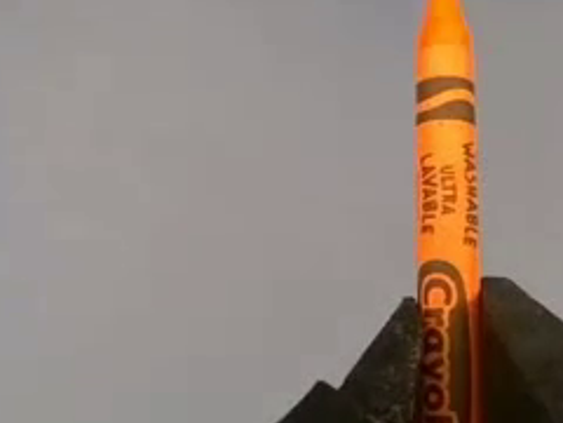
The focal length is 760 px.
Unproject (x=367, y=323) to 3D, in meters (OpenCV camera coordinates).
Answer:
(0.025, 0.031, 0.215)

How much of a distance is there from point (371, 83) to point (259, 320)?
0.251 ft

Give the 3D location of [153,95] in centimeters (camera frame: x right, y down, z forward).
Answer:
(-3.7, -3.4, 22.4)

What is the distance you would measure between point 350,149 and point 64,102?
84 millimetres

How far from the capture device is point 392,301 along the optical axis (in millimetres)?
215

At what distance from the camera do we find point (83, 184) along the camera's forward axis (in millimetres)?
221

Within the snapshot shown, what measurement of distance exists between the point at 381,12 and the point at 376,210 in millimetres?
61

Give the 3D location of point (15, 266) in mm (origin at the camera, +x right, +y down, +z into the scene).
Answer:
(-73, 15, 217)

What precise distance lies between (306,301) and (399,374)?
0.463ft

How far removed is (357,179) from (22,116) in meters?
0.10

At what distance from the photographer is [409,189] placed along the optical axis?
0.721ft

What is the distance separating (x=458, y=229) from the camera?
97mm

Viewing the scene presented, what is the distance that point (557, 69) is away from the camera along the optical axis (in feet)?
0.74

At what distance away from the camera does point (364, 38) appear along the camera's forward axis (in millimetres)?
226

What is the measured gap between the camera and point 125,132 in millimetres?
223

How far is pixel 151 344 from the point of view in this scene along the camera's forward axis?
0.21m

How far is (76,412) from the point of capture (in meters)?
0.21
